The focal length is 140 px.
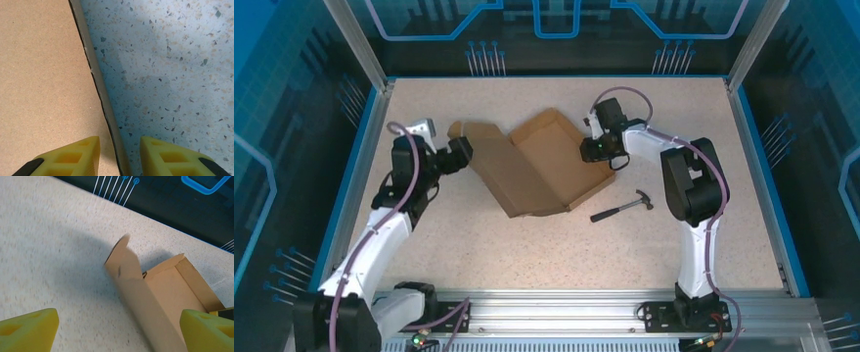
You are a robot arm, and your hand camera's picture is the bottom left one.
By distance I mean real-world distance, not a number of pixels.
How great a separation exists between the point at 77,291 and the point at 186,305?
27.9 centimetres

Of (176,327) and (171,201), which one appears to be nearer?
(176,327)

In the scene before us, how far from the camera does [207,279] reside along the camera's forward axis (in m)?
0.477

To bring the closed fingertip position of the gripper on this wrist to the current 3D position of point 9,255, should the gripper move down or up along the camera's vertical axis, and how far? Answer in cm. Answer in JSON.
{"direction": "up", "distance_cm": 4.9}

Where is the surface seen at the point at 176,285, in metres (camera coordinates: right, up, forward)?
(0.164, -0.059, 0.393)

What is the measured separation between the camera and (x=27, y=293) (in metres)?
0.244

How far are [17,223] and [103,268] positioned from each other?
21.0 centimetres

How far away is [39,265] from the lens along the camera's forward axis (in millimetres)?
275

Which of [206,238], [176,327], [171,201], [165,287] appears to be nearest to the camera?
[176,327]

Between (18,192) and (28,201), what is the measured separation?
0.113ft

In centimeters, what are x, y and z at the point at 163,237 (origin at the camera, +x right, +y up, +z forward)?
(16.4, 9.2, 49.4)

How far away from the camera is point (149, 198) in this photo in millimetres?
479

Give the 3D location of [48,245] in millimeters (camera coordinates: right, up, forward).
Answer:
(-147, 40, 305)

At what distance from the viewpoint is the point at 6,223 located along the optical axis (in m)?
0.291

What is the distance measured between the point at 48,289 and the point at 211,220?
597 mm

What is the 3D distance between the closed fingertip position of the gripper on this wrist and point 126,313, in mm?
219

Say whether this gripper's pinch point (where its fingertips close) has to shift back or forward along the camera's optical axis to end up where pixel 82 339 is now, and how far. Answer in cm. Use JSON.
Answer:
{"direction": "forward", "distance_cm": 15.0}

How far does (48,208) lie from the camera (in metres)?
0.353

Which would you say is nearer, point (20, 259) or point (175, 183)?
point (20, 259)

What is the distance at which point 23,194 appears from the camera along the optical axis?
1.129 ft

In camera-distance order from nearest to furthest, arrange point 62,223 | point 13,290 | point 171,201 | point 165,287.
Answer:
point 13,290
point 62,223
point 165,287
point 171,201

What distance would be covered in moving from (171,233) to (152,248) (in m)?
0.145

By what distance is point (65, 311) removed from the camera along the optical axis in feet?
0.834

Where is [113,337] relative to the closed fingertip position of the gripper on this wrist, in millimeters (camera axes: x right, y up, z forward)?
(-8, -103, 172)

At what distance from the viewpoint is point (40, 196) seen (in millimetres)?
364

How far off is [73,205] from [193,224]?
45.3 centimetres

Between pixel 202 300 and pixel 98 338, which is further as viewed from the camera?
pixel 202 300
